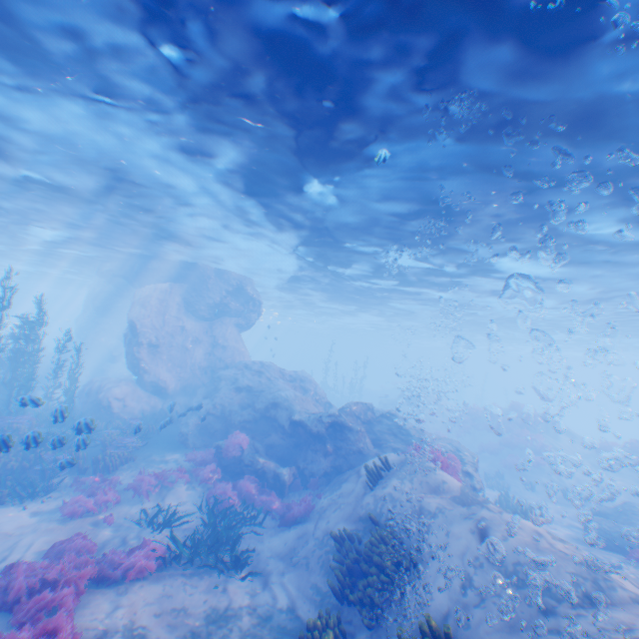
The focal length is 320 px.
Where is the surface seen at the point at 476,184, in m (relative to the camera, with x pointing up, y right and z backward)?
(4.51, 5.24, -10.65)

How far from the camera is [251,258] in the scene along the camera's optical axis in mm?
22656

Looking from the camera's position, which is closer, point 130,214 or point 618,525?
point 618,525

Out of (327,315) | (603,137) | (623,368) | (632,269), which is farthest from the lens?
(623,368)

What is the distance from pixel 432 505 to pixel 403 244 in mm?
11928

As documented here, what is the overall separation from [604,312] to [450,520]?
26137mm

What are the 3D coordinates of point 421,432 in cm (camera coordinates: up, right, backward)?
(-577, 522, -1628)

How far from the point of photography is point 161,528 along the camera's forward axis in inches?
416

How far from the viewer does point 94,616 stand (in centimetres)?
675

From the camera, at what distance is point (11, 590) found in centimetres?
686

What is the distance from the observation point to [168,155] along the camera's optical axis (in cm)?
1123

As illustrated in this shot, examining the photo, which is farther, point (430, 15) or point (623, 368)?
point (623, 368)

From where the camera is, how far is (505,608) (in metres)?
5.81

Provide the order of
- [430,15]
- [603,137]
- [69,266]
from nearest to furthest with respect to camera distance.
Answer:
[430,15] < [603,137] < [69,266]

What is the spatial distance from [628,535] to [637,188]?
1266cm

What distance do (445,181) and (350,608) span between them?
12454mm

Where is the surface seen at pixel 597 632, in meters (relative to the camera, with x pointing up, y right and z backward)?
(-4.67, 4.15, -4.77)

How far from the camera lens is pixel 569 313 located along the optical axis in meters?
27.0

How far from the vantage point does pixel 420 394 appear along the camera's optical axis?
111 ft

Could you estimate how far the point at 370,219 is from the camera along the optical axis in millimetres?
14203

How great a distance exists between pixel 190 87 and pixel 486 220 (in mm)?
11348

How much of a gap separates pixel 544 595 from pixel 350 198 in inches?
483

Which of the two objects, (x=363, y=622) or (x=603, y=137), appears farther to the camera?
(x=603, y=137)
